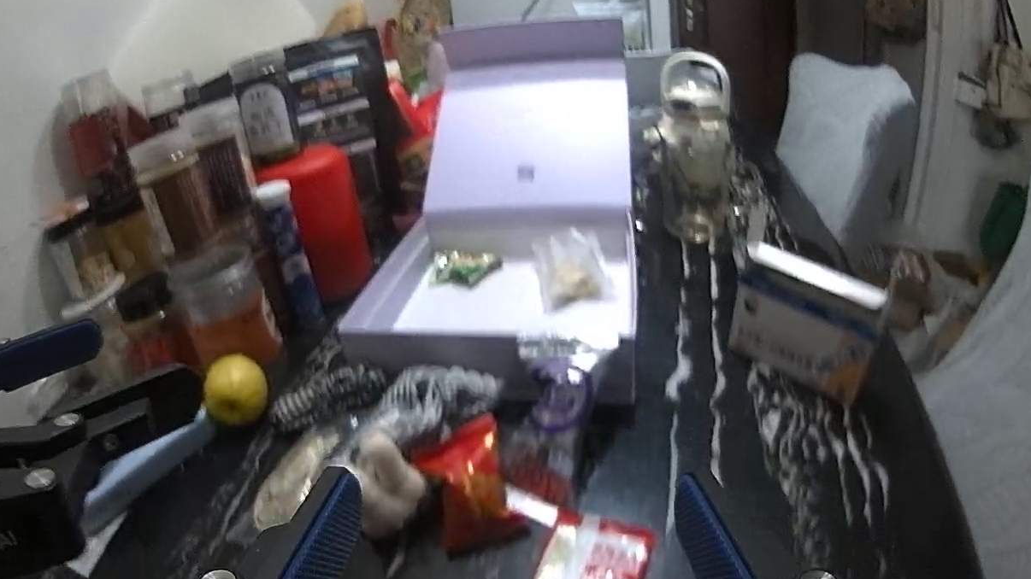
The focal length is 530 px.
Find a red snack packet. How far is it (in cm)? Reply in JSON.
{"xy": [479, 518], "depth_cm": 27.8}
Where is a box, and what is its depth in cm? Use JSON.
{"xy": [802, 318], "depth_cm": 34.6}
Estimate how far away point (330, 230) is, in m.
0.495
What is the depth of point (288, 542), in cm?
8.6
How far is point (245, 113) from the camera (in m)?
0.427
